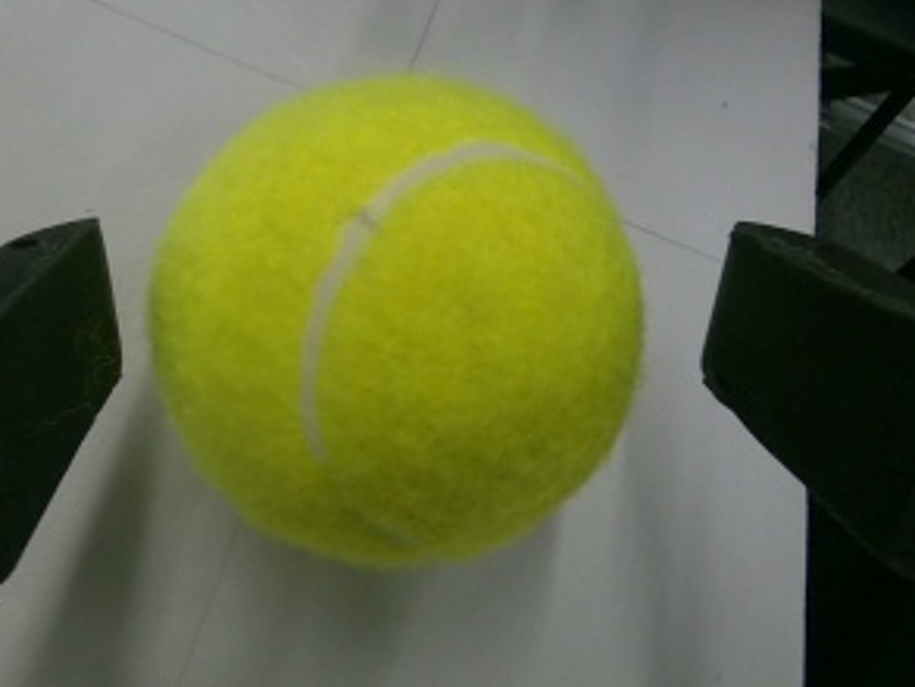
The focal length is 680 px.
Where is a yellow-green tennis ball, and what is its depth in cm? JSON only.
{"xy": [398, 329], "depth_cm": 6.8}
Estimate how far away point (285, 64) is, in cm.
15.4
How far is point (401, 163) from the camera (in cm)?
7.3
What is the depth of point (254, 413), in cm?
7.3
